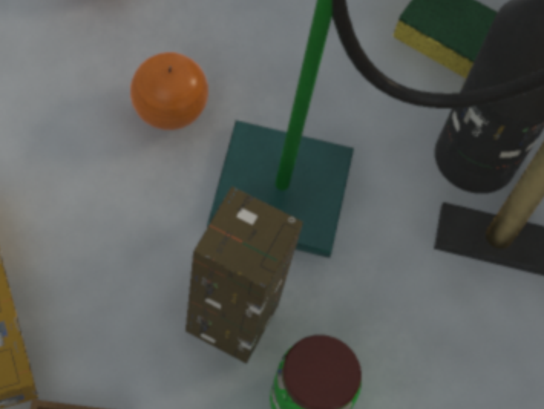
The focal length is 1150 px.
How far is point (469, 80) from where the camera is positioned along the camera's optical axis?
1.120 metres

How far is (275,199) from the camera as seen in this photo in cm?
119.5

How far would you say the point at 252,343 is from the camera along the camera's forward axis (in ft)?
3.536

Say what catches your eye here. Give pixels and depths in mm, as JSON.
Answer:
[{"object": "jar", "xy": [316, 386], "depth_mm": 1030}, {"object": "sponge", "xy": [445, 25], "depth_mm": 1279}]

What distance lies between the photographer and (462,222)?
120.5 cm

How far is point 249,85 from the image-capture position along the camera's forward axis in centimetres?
126.9

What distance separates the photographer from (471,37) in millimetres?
1275

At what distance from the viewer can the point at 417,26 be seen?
4.183 ft

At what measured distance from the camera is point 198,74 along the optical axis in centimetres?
119.2

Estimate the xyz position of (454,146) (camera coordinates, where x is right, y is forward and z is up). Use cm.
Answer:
(18.3, 119.2, 5.9)
